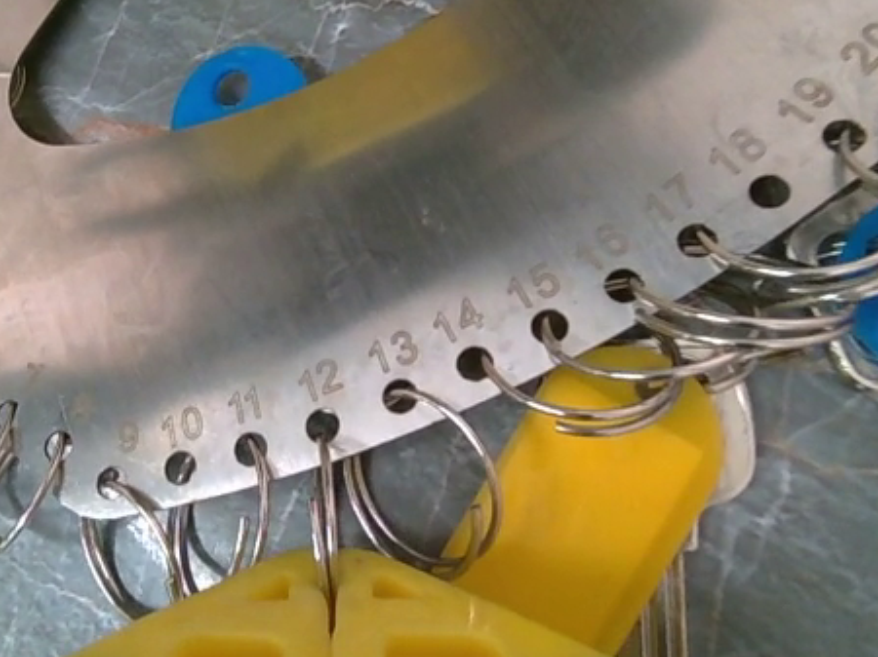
**In this photo, with respect to the yellow key at [605, 511], does the blue key at [240, 78] appear left or right?
[A] right [B] left**
[B]

**The yellow key at [605, 511] doesn't move. Which direction in the frame, up or down, does the blue key at [240, 78] have to travel to reach it?
[A] down [B] up**
[A]

